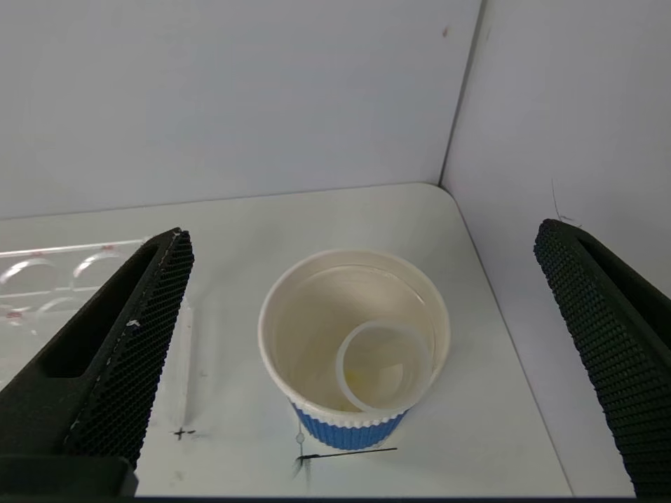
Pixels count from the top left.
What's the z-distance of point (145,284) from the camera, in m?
Approximately 0.099 meters.
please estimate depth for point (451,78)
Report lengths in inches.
Depth: 11.9 inches.
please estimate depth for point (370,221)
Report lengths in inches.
I'd estimate 13.7 inches.
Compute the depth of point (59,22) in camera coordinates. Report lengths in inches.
Approximately 9.6 inches.
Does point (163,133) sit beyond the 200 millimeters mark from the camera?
yes
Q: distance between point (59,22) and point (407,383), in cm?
I'd say 25.9 centimeters.
